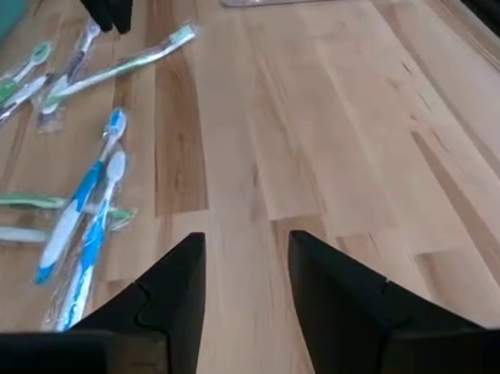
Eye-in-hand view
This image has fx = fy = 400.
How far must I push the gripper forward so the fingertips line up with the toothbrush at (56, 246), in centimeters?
14.9
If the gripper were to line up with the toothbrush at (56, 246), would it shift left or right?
left
